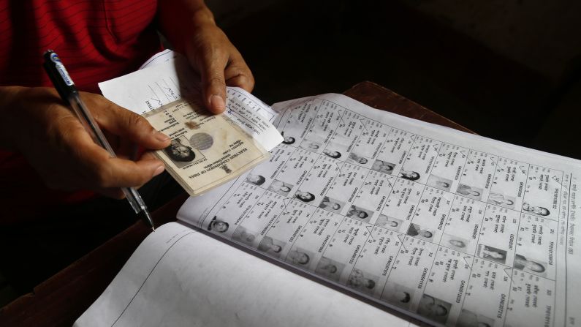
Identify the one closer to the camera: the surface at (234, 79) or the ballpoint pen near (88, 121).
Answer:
ballpoint pen near (88, 121)
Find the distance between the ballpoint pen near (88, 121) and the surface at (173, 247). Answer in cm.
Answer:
10.5
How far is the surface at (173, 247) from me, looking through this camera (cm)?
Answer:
34.2
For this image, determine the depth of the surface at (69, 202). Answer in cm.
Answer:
47.2
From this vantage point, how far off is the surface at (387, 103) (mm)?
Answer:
478
